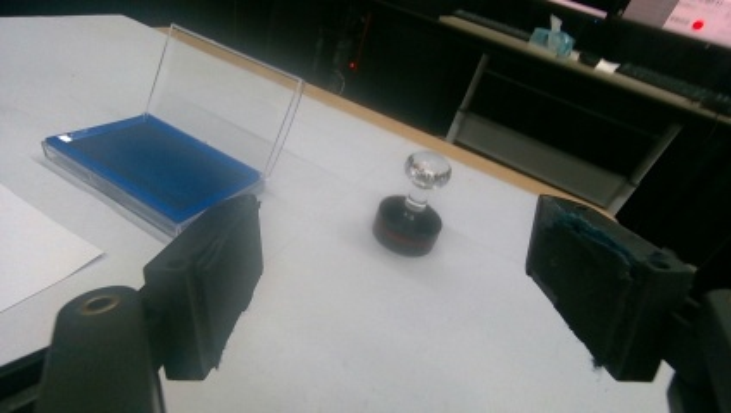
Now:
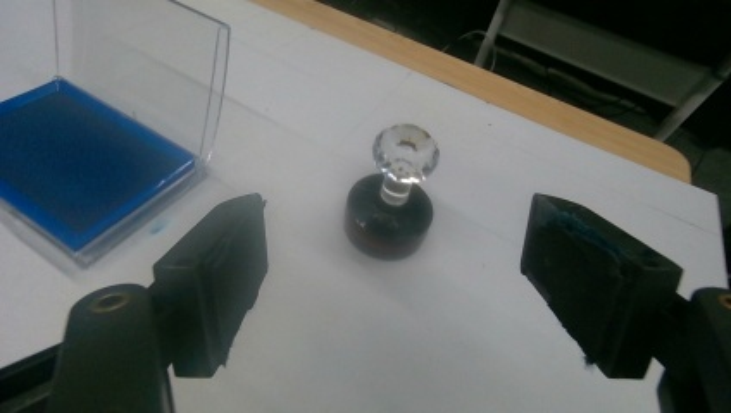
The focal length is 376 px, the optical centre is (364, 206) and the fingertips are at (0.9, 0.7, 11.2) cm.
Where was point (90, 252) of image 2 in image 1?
[185, 226]
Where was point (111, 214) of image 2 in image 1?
[200, 202]
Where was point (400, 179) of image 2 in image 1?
[424, 188]
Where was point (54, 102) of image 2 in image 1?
[143, 128]
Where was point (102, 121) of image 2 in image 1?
[184, 144]
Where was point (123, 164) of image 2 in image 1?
[204, 172]
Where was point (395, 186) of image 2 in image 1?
[415, 199]
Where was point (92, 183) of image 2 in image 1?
[182, 182]
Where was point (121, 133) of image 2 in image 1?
[200, 153]
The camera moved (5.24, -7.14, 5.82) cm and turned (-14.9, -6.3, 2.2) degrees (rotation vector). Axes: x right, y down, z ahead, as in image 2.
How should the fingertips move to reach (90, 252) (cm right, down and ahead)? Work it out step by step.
Same point in image 1: (185, 226)
Lens distortion: small
Without the rotation = (185, 226) rotated by (14.9, 6.3, -2.2) degrees = (230, 134)
Shift in x = 230 − 90 = 140 px
Pixels from centre = 230 − 364 = -134 px
Depth = (focal length × move right − pixels from centre × move ahead) ÷ shift = (376 × 5.24 − (-134) × 5.82) ÷ 140 = (1970.24 − (-779.88)) ÷ 140 = 2750.12 ÷ 140 = 19.6 cm
Right of the camera ≈ -14.5 cm
Down from the camera ≈ 2.4 cm
From the fingertips = (right, down, depth) − fingertips = (-14.5, 2.4, 19.6) − (0.9, 0.7, 11.2) = (-15.4, 1.7, 8.4) cm
Between the fingers? no
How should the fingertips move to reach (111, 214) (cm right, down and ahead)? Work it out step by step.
Same point in image 1: (200, 202)
Lens distortion: small
Without the rotation = (200, 202) rotated by (14.9, 6.3, -2.2) degrees = (241, 109)
Shift in x = 241 − 111 = 130 px
Pixels from centre = 241 − 364 = -123 px
Depth = (focal length × move right − pixels from centre × move ahead) ÷ shift = (376 × 5.24 − (-123) × 5.82) ÷ 130 = (1970.24 − (-715.86)) ÷ 130 = 2686.1 ÷ 130 = 20.7 cm
Right of the camera ≈ -14.1 cm
Down from the camera ≈ 0.5 cm
From the fingertips = (right, down, depth) − fingertips = (-14.1, 0.5, 20.7) − (0.9, 0.7, 11.2) = (-15.0, -0.2, 9.5) cm
Between the fingers? no
